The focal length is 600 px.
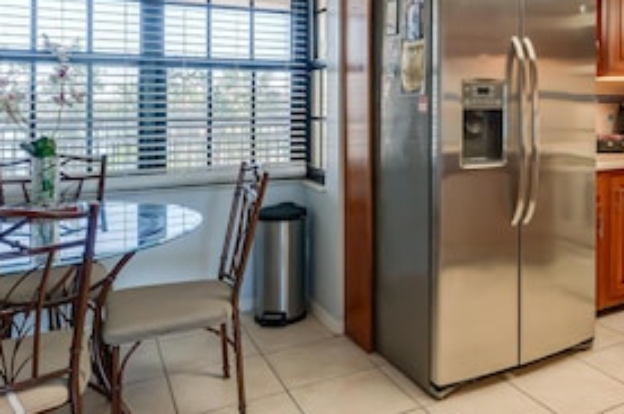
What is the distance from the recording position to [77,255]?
2.39 m

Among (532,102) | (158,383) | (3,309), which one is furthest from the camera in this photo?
(158,383)

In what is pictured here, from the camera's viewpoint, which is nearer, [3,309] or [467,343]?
[3,309]

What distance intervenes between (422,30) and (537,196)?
95 cm

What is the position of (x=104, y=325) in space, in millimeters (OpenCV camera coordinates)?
(-733, 414, 2664)

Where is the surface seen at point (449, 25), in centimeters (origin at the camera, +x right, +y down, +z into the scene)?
(58, -77, 245)

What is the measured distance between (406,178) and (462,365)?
0.86 metres

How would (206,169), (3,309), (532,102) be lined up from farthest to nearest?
(206,169) > (532,102) > (3,309)

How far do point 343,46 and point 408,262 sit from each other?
1258 mm

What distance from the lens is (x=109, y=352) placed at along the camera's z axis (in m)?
2.69

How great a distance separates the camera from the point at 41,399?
2137mm

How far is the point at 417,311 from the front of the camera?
2.80m

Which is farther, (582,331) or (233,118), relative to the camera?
(233,118)

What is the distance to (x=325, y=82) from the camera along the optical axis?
3.56m

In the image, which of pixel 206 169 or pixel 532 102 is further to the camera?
pixel 206 169

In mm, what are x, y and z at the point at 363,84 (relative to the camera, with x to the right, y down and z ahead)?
(274, -635, 3087)

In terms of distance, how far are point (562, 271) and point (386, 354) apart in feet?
3.14

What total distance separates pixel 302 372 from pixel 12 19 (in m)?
2.26

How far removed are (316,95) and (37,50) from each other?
1453 millimetres

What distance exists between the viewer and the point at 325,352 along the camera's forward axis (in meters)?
3.33

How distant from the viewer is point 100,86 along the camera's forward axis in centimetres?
353

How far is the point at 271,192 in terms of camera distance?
3990 millimetres

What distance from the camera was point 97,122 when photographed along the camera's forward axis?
3.56 metres
